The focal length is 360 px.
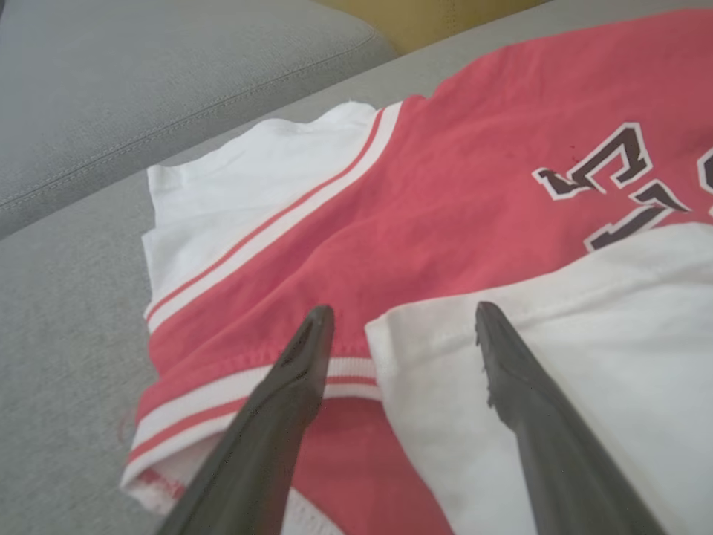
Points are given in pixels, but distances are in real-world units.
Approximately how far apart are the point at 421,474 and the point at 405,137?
0.492 ft

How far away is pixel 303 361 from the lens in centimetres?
8.5

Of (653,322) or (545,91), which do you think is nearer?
(653,322)

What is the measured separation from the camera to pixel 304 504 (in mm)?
95

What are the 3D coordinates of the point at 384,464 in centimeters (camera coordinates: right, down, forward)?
(0.7, 5.3, 9.4)

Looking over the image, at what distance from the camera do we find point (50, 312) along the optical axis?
0.572 feet

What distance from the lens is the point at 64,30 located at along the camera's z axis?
669 millimetres

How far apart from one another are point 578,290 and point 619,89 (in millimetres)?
121

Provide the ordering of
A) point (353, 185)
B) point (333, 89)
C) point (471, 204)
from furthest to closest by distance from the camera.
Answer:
point (333, 89) > point (353, 185) > point (471, 204)

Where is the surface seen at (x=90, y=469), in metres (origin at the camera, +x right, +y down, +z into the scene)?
(-0.083, 0.063, 0.118)

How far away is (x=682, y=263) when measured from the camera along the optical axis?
3.70 inches

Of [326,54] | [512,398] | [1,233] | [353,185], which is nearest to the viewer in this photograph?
[512,398]

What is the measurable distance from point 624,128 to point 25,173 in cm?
50.0

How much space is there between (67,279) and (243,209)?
0.092m

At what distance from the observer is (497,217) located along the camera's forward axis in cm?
13.3

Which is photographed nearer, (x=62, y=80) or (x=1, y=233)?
(x=1, y=233)

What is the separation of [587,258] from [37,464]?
192mm

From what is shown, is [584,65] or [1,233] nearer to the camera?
[584,65]

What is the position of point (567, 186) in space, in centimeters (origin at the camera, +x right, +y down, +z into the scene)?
(8.0, -3.1, 13.1)

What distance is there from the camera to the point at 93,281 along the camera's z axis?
0.182 m

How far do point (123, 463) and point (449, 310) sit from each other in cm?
11.2

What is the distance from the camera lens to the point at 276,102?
1.447ft

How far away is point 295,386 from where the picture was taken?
0.080 m
